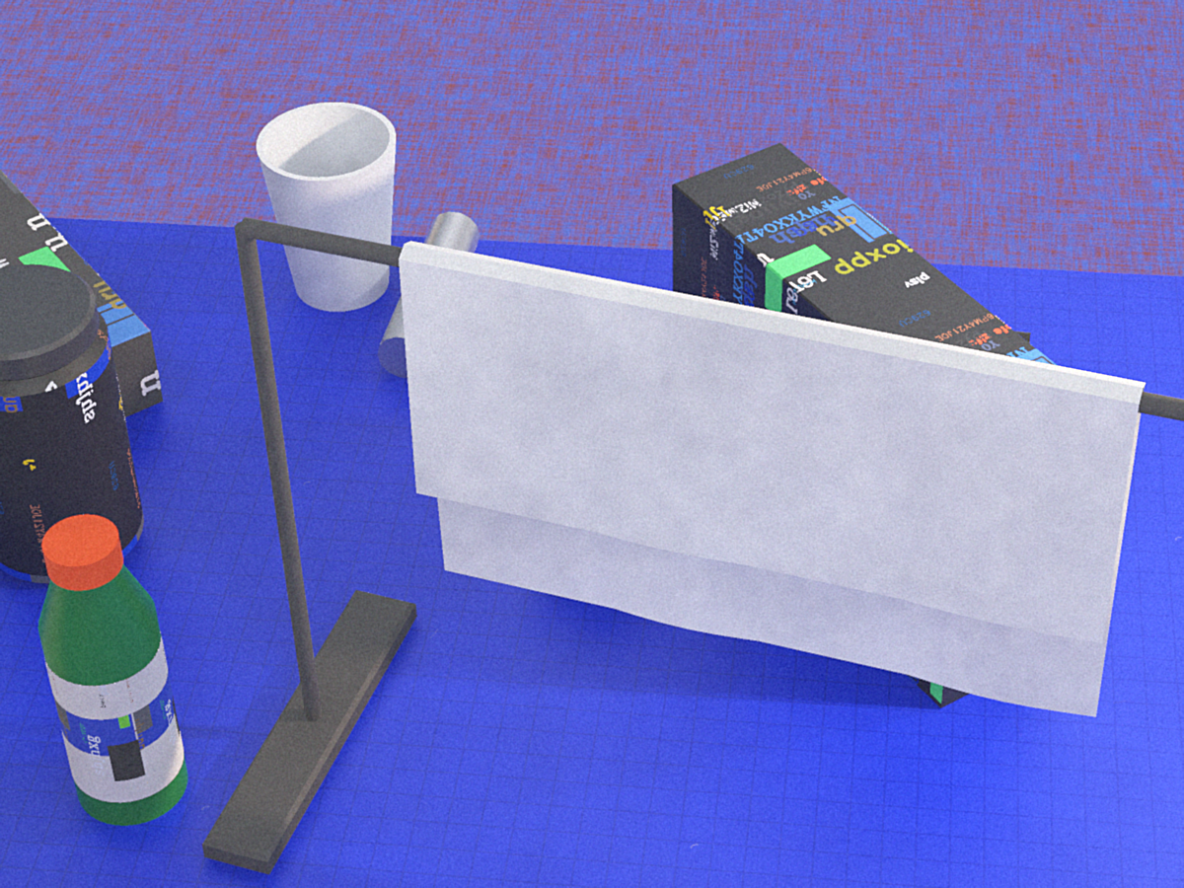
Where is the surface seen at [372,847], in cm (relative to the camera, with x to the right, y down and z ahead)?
(-9.2, 16.9, 106.2)

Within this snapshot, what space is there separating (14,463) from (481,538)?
0.25 m

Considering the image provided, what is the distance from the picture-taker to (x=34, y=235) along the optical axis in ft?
4.33

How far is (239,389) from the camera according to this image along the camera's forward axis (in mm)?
1294

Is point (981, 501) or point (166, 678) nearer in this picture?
point (981, 501)

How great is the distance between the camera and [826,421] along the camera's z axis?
888mm

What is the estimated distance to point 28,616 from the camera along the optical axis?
3.847 ft

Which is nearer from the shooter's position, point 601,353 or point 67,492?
point 601,353

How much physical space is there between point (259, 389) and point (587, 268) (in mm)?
411

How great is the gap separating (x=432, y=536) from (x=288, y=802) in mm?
184

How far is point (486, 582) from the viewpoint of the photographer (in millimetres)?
1182

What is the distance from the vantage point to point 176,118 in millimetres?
2793

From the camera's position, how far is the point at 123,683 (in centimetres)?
102.2

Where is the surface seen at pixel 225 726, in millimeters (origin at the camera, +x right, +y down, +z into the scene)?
(-162, 125, 1117)

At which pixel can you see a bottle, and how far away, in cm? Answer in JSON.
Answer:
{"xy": [109, 677], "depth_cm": 101.7}

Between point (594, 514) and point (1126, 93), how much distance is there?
1.96m

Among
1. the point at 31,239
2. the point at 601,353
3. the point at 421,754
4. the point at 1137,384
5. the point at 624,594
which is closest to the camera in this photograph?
the point at 1137,384

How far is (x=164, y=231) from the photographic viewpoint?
1.40 meters
